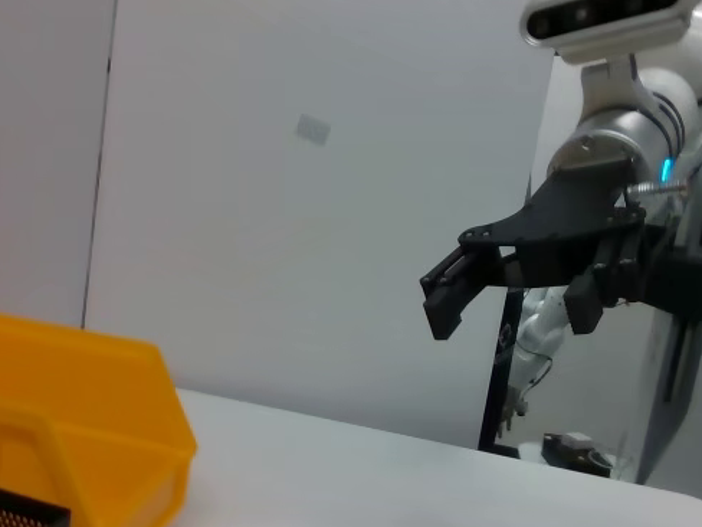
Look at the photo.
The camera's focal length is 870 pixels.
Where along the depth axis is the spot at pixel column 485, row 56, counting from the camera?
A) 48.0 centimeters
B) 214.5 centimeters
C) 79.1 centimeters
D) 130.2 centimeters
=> C) 79.1 centimeters
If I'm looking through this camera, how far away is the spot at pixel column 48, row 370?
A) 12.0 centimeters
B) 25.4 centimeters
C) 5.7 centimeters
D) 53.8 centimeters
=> D) 53.8 centimeters
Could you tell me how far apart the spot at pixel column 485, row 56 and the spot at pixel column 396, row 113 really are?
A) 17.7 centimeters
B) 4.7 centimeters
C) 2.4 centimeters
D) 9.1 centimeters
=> D) 9.1 centimeters
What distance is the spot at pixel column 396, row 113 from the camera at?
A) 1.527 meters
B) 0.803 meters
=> B) 0.803 meters
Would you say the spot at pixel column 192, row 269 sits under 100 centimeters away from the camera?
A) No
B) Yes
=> B) Yes
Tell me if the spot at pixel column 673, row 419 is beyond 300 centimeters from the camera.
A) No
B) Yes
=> A) No
